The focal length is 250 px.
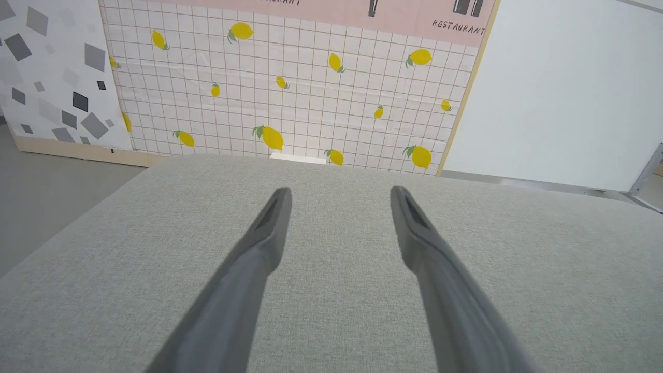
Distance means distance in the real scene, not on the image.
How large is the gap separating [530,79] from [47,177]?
196.5cm

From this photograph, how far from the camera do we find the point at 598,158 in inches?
46.21

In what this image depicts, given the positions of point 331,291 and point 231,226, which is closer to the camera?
point 331,291

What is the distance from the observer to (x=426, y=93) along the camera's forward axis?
87.7 centimetres

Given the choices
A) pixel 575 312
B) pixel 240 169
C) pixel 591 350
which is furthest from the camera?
pixel 240 169

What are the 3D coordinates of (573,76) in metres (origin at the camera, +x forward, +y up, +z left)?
(1.002, 0.416, -1.012)

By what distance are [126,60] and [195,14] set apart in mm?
306

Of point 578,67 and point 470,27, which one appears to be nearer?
point 470,27

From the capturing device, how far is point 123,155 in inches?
40.26

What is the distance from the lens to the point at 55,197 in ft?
2.780

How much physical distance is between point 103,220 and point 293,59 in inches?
28.06

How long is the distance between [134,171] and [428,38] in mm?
1215

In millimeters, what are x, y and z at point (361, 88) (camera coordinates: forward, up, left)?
(875, 307, -110)

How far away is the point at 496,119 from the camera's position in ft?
3.583

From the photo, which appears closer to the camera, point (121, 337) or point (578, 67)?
point (121, 337)

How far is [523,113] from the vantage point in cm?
107.8

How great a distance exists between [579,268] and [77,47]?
139.3 cm

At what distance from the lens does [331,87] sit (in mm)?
876

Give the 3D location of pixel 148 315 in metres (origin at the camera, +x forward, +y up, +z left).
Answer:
(0.200, -0.114, 0.148)

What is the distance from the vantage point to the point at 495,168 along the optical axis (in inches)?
47.64

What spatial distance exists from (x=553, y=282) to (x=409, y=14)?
0.798m

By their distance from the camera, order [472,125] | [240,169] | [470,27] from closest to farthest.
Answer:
[240,169], [470,27], [472,125]

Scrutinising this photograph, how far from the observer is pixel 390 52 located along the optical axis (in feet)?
2.688
